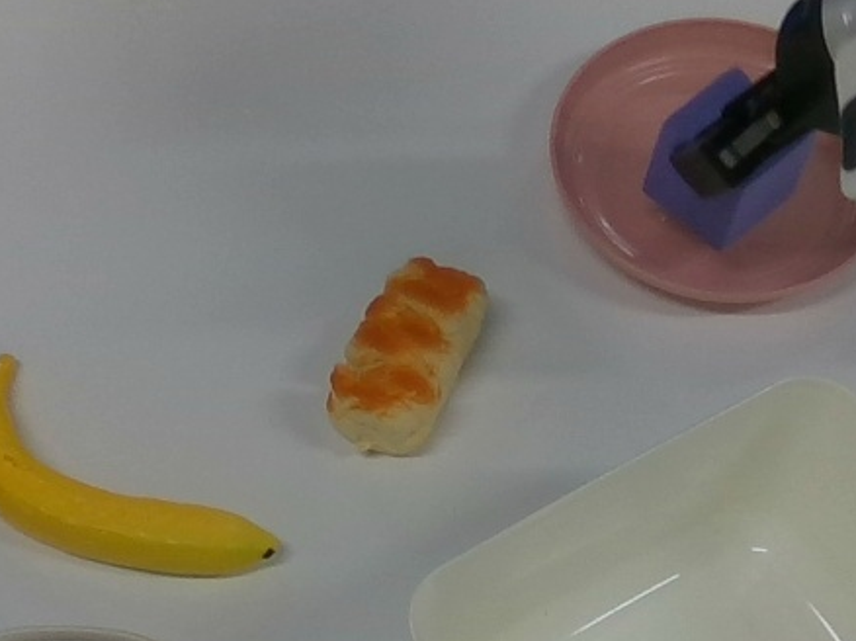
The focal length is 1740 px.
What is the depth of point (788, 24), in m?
0.807
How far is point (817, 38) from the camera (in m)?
0.779
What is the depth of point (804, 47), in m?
0.792
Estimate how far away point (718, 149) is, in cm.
83.8
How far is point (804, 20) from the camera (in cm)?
79.3
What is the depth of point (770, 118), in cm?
83.8
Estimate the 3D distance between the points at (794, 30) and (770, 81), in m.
0.049
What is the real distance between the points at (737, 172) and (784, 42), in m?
0.063
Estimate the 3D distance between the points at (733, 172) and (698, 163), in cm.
2.5
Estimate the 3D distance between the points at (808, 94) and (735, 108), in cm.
7.0
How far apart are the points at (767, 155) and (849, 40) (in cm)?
12.9
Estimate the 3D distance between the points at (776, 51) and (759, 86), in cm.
4.0
